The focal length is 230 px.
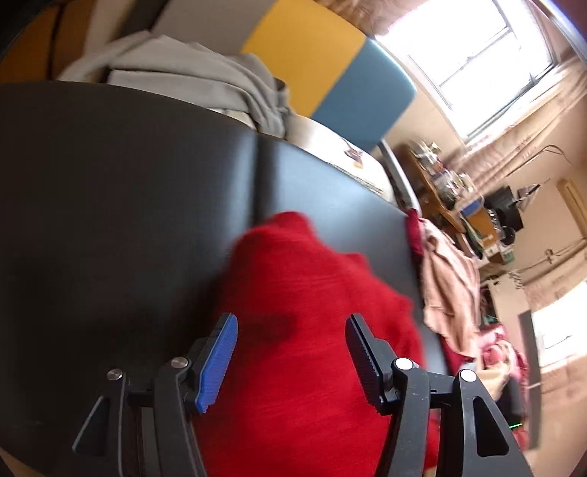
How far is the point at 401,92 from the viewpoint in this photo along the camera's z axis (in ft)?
2.735

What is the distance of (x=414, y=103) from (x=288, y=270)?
145.1cm

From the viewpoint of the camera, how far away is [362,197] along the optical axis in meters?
0.526

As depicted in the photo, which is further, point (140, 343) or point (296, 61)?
point (296, 61)

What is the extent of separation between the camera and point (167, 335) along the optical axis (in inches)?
6.97

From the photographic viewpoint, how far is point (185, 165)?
28.6 centimetres

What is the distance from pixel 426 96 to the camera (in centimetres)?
104.5

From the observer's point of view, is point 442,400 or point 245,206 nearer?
point 442,400

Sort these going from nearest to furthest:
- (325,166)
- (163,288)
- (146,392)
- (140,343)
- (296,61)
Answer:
(146,392) < (140,343) < (163,288) < (325,166) < (296,61)

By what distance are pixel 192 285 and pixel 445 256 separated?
618mm

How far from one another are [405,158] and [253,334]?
155.2 cm

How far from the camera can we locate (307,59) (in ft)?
2.254

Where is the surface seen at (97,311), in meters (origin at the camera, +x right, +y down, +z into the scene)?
(-0.177, 0.062, 0.146)

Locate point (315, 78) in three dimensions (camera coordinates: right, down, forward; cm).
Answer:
(8.7, -63.0, 75.2)

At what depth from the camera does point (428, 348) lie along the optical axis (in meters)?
0.398

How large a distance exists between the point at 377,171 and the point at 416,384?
0.937m

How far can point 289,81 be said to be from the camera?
748 mm

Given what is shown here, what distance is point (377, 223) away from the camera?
509mm

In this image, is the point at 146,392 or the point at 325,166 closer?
the point at 146,392

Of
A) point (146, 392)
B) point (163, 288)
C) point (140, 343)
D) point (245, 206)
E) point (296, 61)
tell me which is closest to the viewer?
point (146, 392)

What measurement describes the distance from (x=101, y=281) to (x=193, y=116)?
31.7cm

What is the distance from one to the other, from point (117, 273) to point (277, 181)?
27.9 cm

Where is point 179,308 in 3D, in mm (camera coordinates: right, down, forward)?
(-110, 66, 197)
